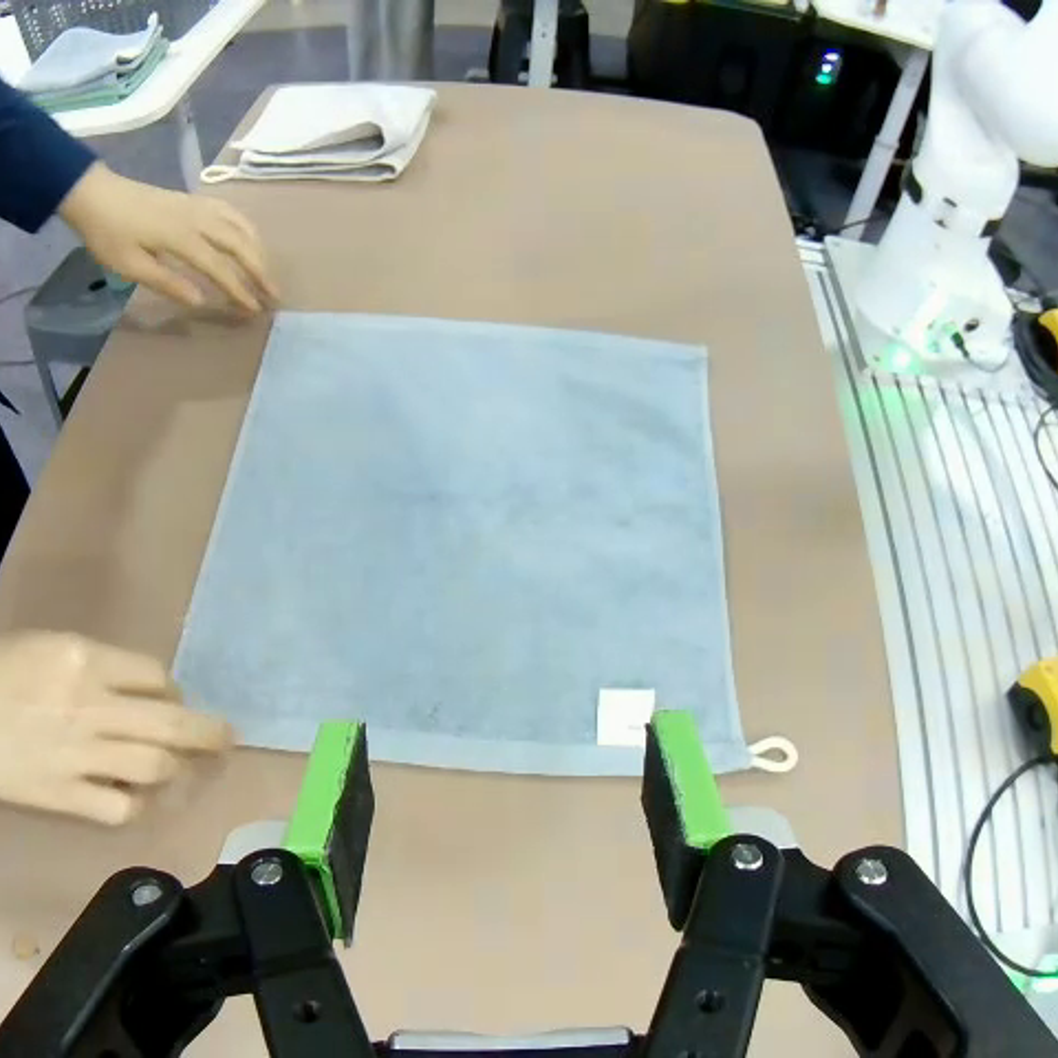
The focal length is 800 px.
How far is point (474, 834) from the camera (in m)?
0.409
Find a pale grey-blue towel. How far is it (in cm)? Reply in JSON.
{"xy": [468, 532], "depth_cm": 50.9}
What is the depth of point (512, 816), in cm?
41.5
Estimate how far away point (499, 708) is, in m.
0.447
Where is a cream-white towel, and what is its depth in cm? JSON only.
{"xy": [322, 131], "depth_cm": 73.3}
